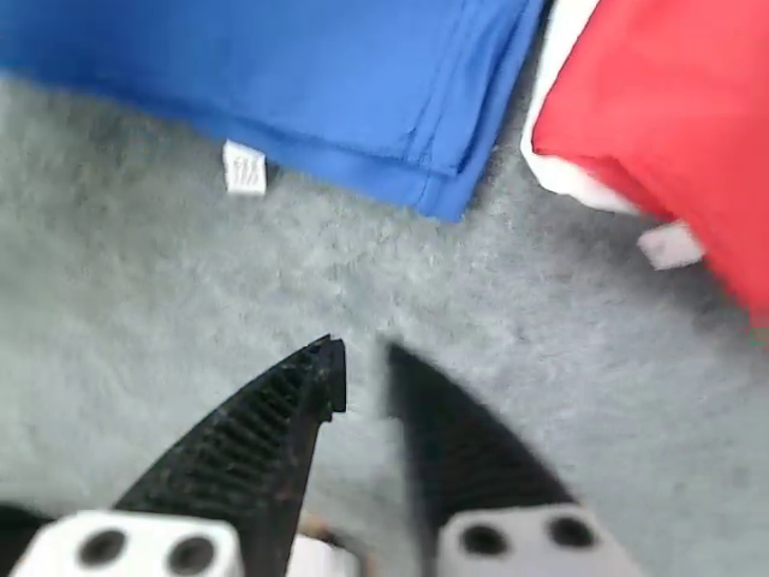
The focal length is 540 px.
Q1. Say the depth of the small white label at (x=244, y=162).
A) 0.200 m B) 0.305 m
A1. A) 0.200 m

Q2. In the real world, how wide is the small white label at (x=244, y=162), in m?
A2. 0.014 m.

